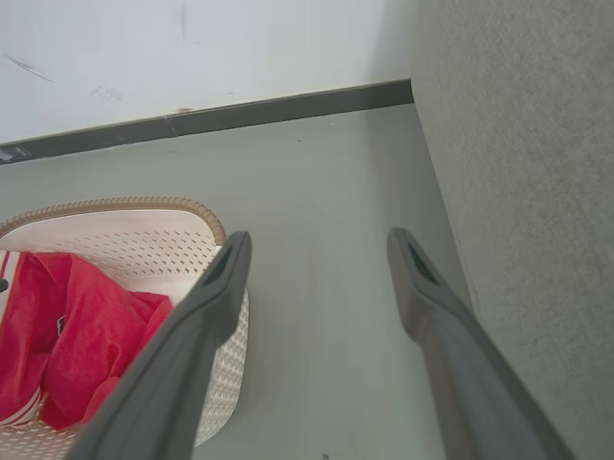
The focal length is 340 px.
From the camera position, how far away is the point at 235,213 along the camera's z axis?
488mm

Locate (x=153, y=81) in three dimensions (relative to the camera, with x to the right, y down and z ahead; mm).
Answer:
(-223, -216, 492)

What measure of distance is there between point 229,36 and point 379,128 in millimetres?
243

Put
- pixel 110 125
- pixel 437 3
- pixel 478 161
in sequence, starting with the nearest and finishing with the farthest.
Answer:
pixel 478 161 < pixel 437 3 < pixel 110 125

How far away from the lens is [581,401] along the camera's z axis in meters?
0.144

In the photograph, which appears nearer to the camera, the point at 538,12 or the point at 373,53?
the point at 538,12

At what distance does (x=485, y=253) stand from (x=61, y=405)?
0.417 meters

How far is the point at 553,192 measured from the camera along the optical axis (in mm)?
154

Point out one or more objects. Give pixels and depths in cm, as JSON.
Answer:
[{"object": "dark baseboard", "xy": [204, 121], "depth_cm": 55.5}, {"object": "basket", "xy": [134, 206], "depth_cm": 32.8}]

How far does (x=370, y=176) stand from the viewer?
0.481 m

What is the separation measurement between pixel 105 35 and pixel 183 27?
0.105 meters

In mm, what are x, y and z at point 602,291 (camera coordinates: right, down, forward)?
(112, 23, 131)

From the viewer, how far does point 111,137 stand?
1.903ft

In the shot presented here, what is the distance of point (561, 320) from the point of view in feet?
0.506

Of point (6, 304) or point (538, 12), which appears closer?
point (538, 12)

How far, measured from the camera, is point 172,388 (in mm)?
61

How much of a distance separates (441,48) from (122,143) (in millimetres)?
534

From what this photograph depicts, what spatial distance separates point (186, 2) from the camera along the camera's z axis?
39.7 centimetres
